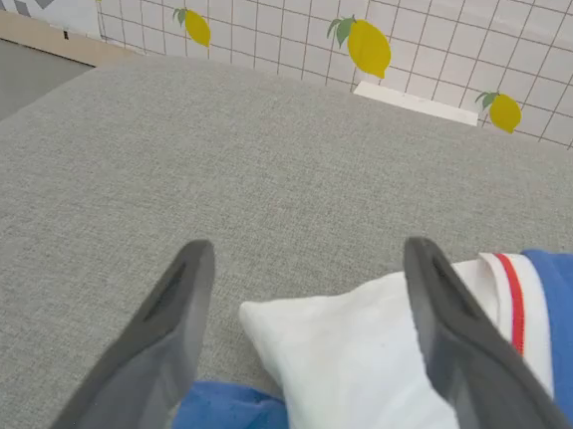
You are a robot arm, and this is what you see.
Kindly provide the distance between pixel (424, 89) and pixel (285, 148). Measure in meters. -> 0.625
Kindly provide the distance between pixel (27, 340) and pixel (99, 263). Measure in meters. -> 0.046
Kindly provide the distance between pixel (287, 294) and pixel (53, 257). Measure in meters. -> 0.111
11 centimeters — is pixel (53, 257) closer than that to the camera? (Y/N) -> N.
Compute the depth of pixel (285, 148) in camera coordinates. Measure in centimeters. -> 30.8
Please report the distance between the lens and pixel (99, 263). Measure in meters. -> 0.226
